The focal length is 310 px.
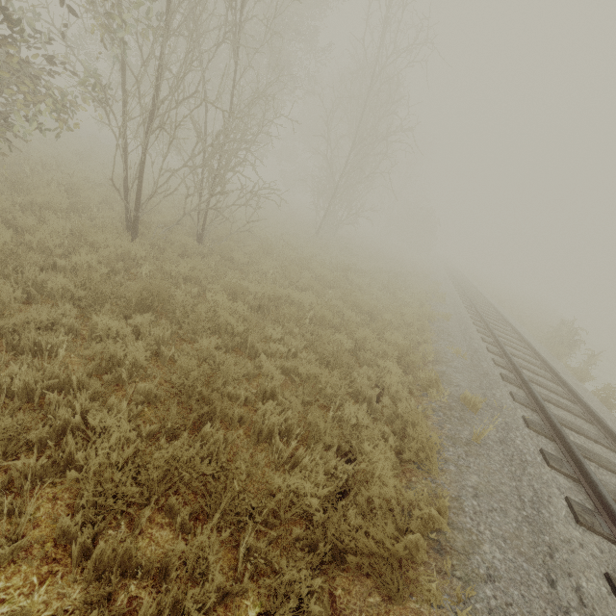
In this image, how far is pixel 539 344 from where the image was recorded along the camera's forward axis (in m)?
14.3

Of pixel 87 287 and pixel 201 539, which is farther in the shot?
pixel 87 287

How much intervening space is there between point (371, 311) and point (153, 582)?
26.5 ft

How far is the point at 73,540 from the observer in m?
2.14

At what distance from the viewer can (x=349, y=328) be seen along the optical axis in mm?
7215

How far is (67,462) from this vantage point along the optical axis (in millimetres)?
2678

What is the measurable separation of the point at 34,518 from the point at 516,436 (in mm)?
6224

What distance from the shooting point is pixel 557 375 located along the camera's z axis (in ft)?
29.2

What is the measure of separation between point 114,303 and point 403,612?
5725 mm

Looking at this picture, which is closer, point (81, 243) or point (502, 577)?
point (502, 577)

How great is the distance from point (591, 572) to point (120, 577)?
4.33 metres

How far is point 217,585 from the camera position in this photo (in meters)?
2.21

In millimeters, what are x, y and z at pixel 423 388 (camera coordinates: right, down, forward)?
(2246, 1556, 5965)

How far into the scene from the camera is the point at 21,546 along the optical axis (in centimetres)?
218

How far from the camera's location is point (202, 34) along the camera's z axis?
7.38 m

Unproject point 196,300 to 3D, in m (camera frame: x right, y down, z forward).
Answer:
(-2.12, -0.14, 5.86)

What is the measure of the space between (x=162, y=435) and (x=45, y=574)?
1.24m

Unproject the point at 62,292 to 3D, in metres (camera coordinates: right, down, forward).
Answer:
(-3.70, -0.24, 4.64)

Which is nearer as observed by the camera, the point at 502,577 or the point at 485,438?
the point at 502,577

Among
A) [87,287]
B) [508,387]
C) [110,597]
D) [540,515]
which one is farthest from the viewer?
[508,387]

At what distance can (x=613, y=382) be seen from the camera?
1620cm

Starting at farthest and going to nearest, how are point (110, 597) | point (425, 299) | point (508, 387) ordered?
point (425, 299)
point (508, 387)
point (110, 597)

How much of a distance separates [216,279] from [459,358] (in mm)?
6545
